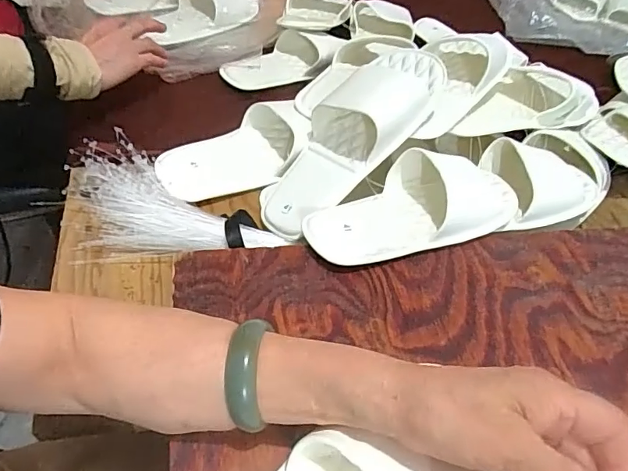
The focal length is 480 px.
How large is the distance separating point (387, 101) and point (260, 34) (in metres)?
0.39

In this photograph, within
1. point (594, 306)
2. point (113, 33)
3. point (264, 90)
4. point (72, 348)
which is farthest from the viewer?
point (264, 90)

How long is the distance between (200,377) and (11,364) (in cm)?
10.5

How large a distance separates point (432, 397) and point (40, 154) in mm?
652

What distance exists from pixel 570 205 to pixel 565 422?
33.3 centimetres

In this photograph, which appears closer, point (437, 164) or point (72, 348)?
point (72, 348)

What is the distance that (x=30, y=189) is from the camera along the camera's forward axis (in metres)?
0.71

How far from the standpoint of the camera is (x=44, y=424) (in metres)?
0.35

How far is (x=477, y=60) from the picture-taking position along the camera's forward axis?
594 mm

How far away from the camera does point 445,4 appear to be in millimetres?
1161

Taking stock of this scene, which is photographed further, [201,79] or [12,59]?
[201,79]

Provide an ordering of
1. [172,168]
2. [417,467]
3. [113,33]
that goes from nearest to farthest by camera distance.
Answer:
1. [417,467]
2. [172,168]
3. [113,33]

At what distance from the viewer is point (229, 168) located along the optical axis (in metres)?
0.54

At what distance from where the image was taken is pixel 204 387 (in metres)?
0.28

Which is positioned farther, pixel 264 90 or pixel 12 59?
pixel 264 90

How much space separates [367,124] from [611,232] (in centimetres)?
27.6

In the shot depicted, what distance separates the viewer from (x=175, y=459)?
11.76 inches

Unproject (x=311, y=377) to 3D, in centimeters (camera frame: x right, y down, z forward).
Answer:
(-0.1, 7.9, 26.5)

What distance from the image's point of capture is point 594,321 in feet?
1.37

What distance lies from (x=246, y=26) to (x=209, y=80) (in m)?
0.16

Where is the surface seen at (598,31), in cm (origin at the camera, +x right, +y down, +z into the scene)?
(52.9, -38.0, 89.8)

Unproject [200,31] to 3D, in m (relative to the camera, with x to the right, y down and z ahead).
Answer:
(-0.176, -0.315, 0.736)

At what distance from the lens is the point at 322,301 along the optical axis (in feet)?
1.29
